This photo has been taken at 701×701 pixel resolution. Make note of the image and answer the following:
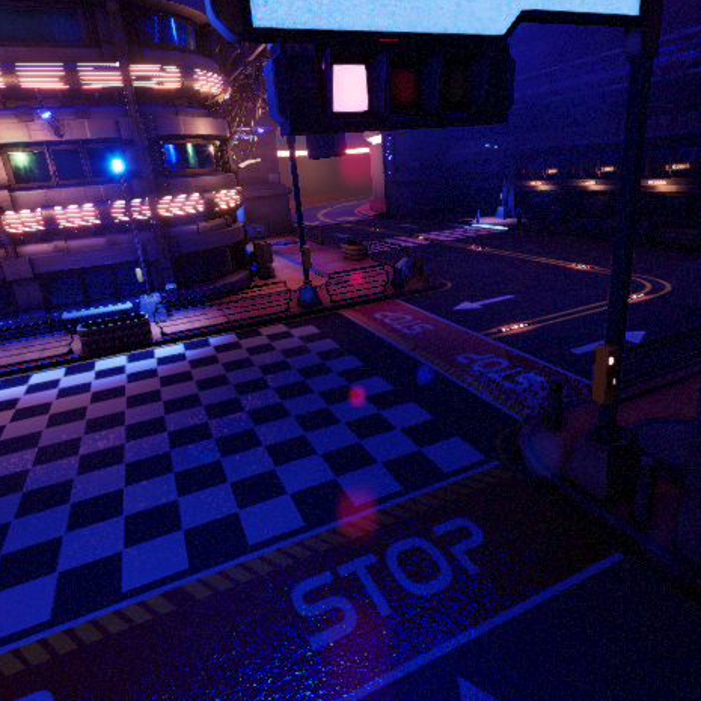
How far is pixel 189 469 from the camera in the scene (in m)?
9.81

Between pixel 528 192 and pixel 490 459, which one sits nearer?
pixel 490 459

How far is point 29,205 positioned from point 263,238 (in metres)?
24.0

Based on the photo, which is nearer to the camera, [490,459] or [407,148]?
[490,459]

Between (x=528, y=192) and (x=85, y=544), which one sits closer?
(x=85, y=544)

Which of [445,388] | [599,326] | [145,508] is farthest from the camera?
[599,326]

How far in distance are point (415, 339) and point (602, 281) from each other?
10.2m

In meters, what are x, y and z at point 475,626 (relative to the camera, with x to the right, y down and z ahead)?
(1.54, 3.37, 6.07)

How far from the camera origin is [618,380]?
7324mm

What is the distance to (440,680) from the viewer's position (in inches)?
217

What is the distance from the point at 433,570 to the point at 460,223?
3814 cm

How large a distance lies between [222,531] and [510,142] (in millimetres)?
39927

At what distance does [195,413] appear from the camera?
12060 millimetres

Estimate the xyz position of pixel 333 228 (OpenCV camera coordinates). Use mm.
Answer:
(-1548, -11857, 45920)

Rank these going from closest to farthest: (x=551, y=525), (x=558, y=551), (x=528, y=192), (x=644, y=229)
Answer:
(x=558, y=551) < (x=551, y=525) < (x=644, y=229) < (x=528, y=192)

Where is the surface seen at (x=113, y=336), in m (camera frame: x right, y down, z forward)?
(-8.07, -0.51, 16.60)

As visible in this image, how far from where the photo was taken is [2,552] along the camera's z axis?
8.07 m

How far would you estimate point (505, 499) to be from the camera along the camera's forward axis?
8144mm

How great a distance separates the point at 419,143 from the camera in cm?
4635

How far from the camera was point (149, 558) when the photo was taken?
25.1 feet

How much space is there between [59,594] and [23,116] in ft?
55.7

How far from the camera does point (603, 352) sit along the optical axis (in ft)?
23.0

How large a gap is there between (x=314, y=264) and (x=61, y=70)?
590 inches
